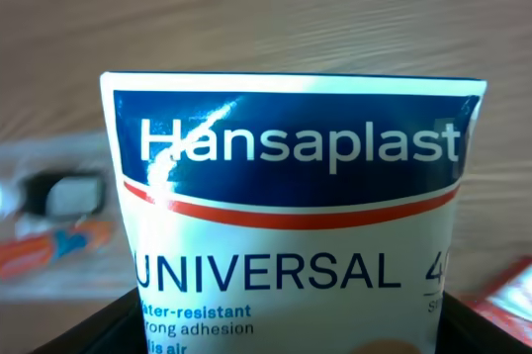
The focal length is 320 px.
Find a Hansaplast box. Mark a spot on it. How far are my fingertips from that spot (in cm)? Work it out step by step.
Where the fingertips would meet: at (283, 294), depth ≈ 9.5 cm
Hansaplast box: at (297, 198), depth ≈ 6.0 cm
Ahead = object depth - fingertip depth = 6.0 - 9.5 = -3.5 cm
Right of the fingertips ≈ 0.3 cm
Down from the fingertips ≈ -3.1 cm
Straight-line distance = sqrt(ahead^2 + right^2 + down^2) = sqrt((-3.5)^2 + 0.3^2 + (-3.1)^2) = 4.7 cm
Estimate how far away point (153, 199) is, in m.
0.060
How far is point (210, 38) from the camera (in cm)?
34.4
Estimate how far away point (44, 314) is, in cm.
38.5
